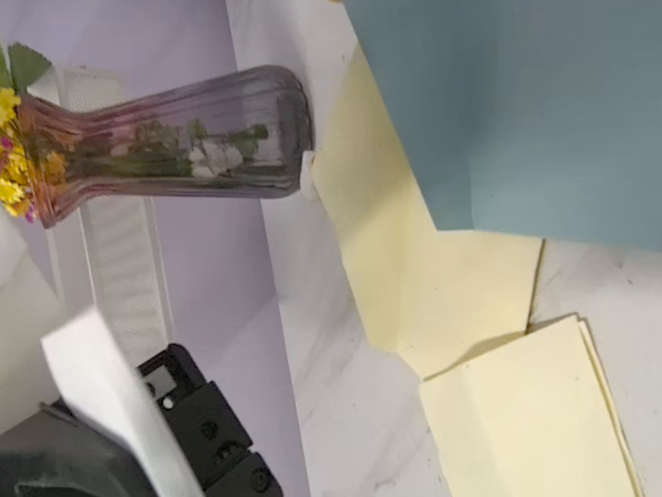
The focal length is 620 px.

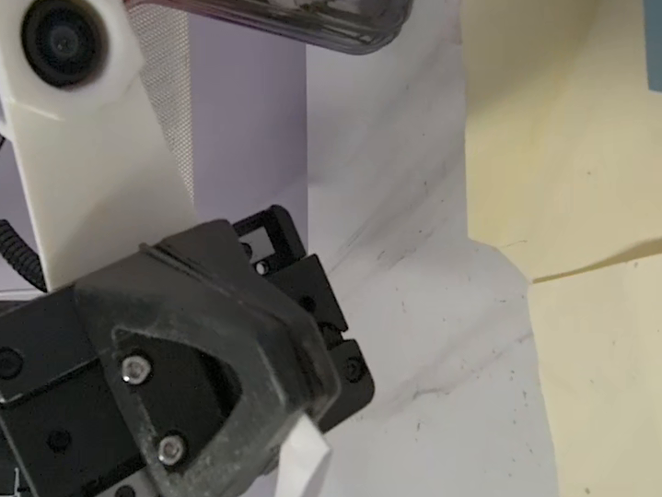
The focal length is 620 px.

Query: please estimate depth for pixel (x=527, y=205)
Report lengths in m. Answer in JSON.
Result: {"answer_m": 0.339}
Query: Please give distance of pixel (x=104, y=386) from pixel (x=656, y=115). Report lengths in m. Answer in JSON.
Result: {"answer_m": 0.237}
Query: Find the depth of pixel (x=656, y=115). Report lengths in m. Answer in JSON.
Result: {"answer_m": 0.269}
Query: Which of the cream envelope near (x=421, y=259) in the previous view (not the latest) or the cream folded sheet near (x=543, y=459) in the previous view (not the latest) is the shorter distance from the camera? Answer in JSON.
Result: {"answer": "cream folded sheet"}
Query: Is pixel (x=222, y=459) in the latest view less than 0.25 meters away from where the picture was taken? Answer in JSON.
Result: {"answer": true}
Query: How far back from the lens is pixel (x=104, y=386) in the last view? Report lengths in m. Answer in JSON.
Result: {"answer_m": 0.166}
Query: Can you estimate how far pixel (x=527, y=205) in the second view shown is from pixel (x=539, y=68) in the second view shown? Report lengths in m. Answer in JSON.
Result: {"answer_m": 0.064}
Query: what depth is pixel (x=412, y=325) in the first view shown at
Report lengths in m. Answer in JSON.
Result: {"answer_m": 0.381}
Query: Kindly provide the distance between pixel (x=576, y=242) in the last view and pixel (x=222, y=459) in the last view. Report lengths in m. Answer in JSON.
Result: {"answer_m": 0.231}
